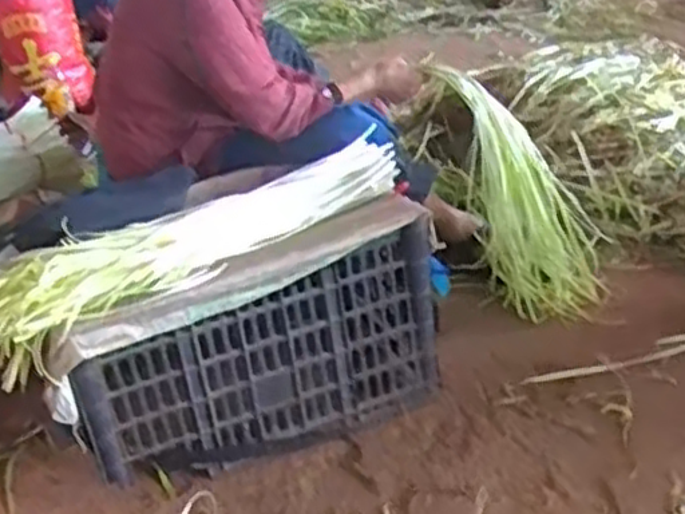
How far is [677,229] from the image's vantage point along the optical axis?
1718 millimetres

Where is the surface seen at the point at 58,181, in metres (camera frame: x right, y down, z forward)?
(-0.559, -0.149, 1.766)

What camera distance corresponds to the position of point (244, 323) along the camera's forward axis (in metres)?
1.167

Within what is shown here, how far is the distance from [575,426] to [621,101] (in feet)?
3.086

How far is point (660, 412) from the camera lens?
125.7cm

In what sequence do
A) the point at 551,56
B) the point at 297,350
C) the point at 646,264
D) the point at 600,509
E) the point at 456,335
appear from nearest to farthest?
the point at 600,509 < the point at 297,350 < the point at 456,335 < the point at 646,264 < the point at 551,56

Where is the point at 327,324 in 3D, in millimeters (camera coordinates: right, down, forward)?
(-21, 91, 1219)

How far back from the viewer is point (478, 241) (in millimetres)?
1656

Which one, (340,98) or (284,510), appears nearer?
(284,510)

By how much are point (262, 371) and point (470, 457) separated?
29.6 centimetres

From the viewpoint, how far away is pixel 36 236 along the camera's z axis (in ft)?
3.763

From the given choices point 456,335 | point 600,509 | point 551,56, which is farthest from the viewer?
point 551,56

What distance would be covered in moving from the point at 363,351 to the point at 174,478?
1.005 ft

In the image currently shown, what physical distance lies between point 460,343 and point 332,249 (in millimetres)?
370

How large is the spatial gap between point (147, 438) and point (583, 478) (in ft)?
1.826

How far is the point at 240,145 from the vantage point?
1.406 metres

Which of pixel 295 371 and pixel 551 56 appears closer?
pixel 295 371

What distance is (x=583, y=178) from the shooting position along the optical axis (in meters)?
1.818

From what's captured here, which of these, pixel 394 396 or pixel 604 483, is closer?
pixel 604 483

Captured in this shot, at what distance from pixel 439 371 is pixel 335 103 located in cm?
48.0

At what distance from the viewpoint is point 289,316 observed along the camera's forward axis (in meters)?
1.194

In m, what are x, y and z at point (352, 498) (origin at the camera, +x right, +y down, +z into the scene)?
(0.013, 0.310, 1.161)

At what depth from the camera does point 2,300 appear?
3.464 feet
